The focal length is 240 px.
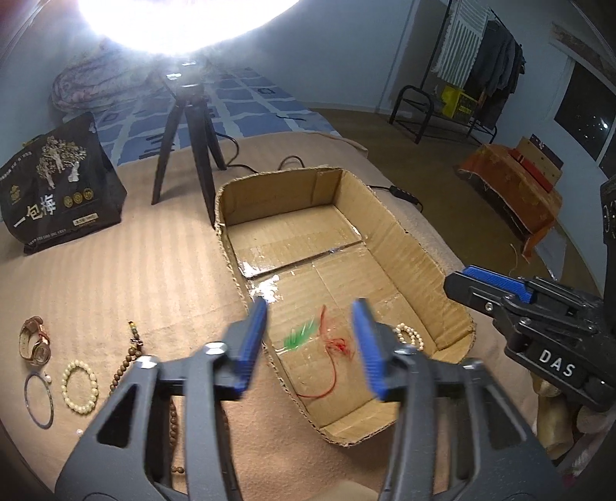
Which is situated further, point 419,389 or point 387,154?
point 387,154

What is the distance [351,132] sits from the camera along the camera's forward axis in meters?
1.38

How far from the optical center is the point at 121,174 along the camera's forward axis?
0.32m

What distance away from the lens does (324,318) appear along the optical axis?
22.5 centimetres

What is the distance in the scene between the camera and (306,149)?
0.44 meters

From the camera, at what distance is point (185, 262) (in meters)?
0.24

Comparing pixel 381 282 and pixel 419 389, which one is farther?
pixel 381 282

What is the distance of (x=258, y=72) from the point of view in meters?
1.21

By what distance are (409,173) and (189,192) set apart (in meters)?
1.16

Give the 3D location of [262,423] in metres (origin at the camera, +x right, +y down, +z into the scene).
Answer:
(-0.039, 0.151, 0.154)

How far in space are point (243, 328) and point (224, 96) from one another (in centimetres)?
82.2

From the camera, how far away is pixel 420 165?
127.1cm

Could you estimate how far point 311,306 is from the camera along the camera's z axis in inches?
9.12

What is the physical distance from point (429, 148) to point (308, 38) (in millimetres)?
1171

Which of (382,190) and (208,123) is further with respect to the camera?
(382,190)

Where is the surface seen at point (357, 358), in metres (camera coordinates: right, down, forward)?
(0.045, 0.108, 0.200)

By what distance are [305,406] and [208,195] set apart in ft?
0.81
